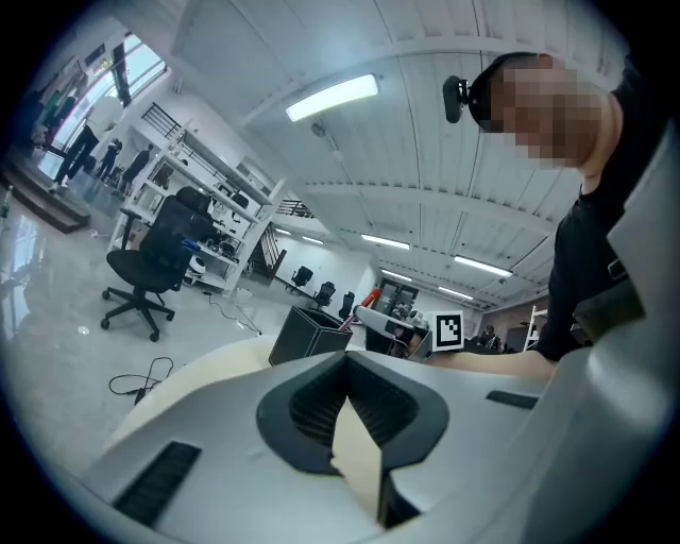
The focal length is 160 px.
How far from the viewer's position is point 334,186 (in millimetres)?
2991

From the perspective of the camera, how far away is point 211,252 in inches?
78.88

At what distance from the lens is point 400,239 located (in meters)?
3.987

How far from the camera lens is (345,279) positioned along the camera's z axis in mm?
5078

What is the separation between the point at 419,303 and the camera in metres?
5.602

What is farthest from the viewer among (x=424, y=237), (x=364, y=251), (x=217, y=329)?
(x=364, y=251)

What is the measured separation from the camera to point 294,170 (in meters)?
3.027

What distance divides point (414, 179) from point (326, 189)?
1775mm

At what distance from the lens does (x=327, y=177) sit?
2893mm

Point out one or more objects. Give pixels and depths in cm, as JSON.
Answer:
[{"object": "holder", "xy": [312, 332], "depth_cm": 22.9}]

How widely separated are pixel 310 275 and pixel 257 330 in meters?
3.521

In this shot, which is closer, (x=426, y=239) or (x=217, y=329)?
(x=217, y=329)

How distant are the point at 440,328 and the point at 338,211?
412.7 centimetres

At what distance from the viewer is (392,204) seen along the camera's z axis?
9.308 feet

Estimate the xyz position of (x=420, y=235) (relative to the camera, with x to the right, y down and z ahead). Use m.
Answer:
(1.737, -0.794, 3.363)

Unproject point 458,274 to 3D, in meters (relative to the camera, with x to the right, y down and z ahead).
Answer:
(3.293, 0.118, 4.003)

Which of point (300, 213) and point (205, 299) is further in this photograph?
point (300, 213)

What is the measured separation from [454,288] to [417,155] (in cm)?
446.2
